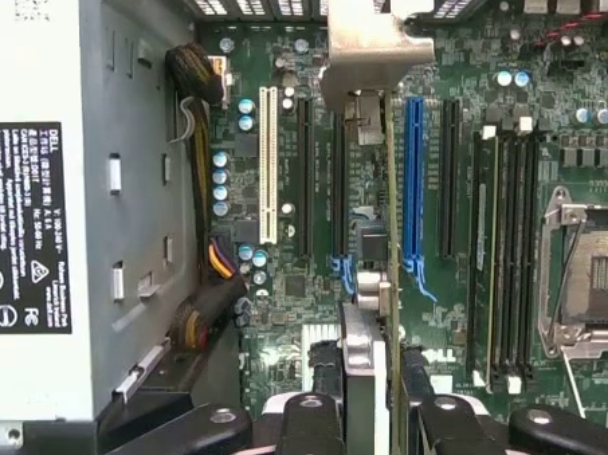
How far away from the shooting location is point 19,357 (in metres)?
0.169

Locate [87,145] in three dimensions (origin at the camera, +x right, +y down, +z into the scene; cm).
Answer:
(-6.6, -2.5, 16.4)

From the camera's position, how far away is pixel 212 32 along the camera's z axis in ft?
0.962

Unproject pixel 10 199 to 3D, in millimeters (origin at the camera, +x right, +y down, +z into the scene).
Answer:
(-87, -9, 162)

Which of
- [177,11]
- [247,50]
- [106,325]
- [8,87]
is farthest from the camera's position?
[247,50]

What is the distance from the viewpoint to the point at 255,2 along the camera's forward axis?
0.256 metres

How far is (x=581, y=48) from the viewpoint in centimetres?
28.6

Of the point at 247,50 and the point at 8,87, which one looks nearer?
the point at 8,87

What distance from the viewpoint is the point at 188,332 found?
0.802 feet

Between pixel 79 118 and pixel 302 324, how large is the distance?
18.9cm

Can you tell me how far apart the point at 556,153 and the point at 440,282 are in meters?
0.100

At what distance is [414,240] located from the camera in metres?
0.299

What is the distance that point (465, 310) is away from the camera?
30.8cm

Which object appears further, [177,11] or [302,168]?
[302,168]

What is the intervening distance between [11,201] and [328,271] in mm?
181

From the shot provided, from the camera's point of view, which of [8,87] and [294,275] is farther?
[294,275]

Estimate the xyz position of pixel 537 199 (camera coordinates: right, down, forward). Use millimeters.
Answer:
(136, -16, 298)

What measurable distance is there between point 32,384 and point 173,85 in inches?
5.79

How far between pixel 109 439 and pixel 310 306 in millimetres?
153

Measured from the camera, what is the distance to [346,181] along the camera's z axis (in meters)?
0.299

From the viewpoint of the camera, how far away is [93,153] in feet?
0.551

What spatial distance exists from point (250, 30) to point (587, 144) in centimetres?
20.3

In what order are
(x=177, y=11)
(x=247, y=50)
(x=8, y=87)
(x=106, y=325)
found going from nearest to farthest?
1. (x=8, y=87)
2. (x=106, y=325)
3. (x=177, y=11)
4. (x=247, y=50)
